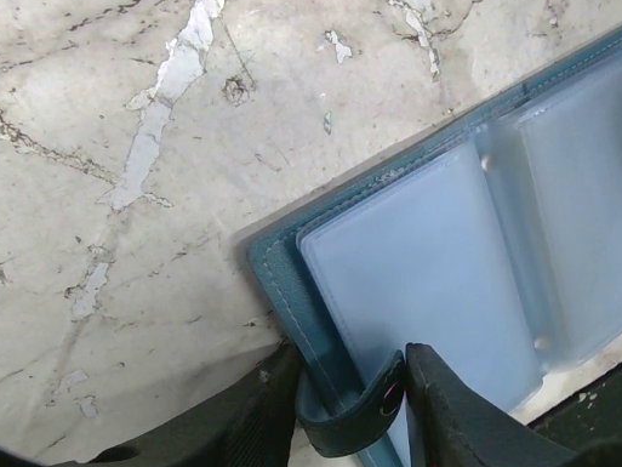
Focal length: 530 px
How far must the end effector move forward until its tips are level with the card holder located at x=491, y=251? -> 1.3 inches
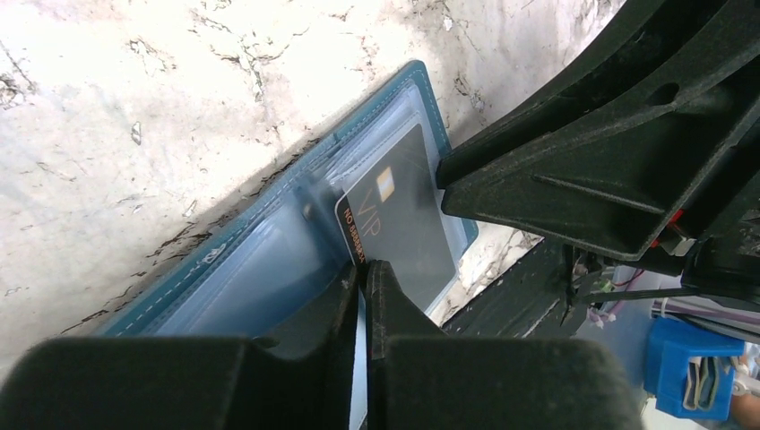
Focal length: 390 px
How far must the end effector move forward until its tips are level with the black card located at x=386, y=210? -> 0.8 inches
